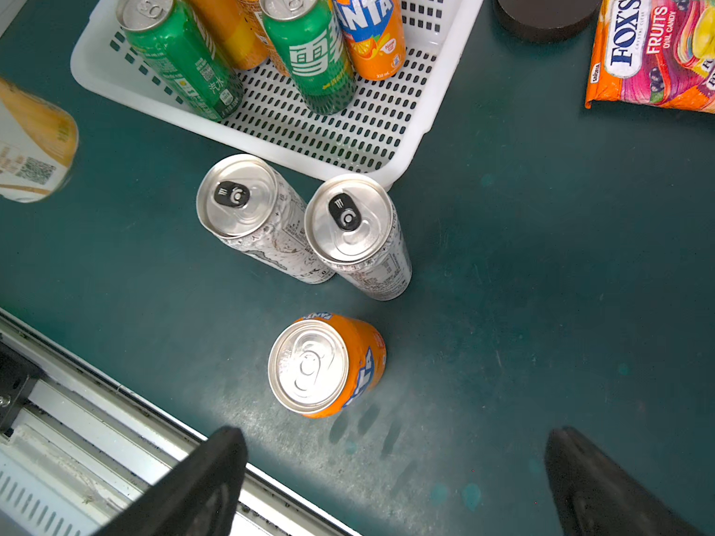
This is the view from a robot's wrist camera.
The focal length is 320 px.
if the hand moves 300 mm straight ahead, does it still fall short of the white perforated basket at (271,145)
no
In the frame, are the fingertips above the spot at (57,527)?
Yes.
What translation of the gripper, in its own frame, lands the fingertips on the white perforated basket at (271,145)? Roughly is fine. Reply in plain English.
The hand-frame displacement from the fingertips to the white perforated basket at (271,145) is 10 cm left, 6 cm up and 21 cm forward.
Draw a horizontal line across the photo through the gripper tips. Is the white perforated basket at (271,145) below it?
No.
